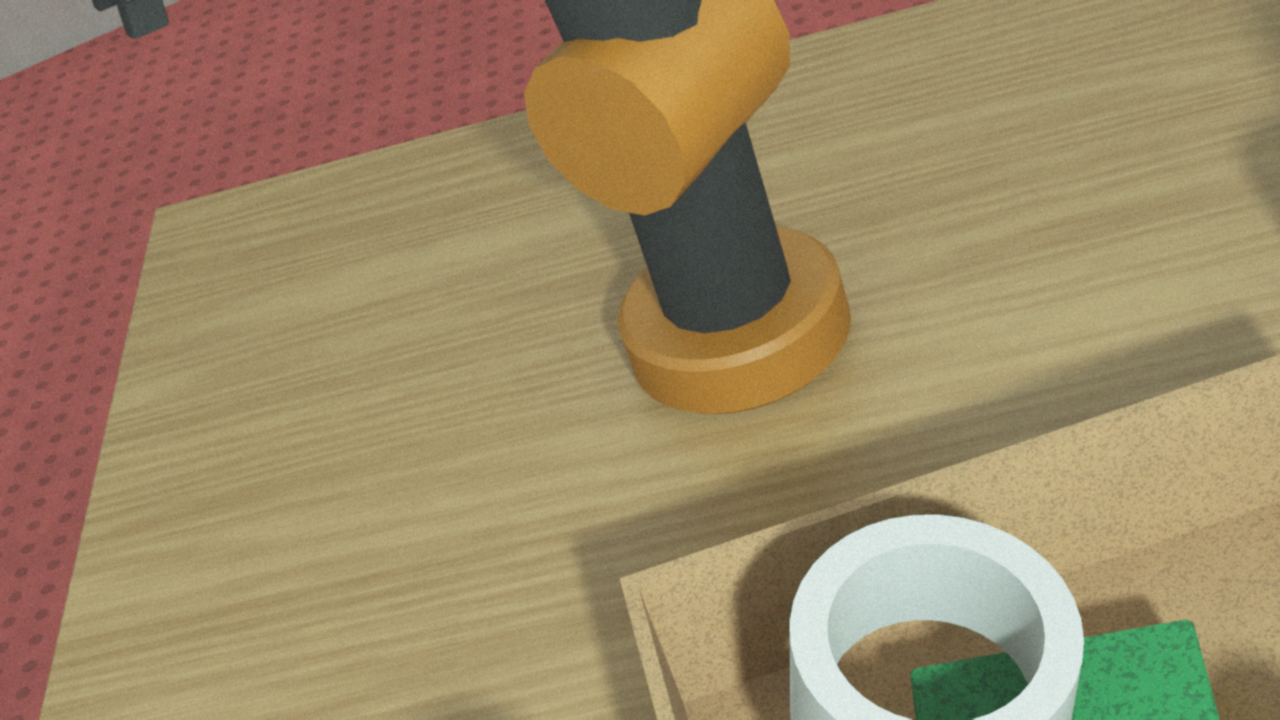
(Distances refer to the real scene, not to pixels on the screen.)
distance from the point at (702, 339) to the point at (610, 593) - 5.5 inches
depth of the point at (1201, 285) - 40.4 inches
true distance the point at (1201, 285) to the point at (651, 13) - 11.7 inches
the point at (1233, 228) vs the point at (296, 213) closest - the point at (1233, 228)
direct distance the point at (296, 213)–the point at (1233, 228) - 21.9 inches
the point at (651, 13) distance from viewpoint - 37.0 inches
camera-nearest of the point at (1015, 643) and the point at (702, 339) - the point at (1015, 643)
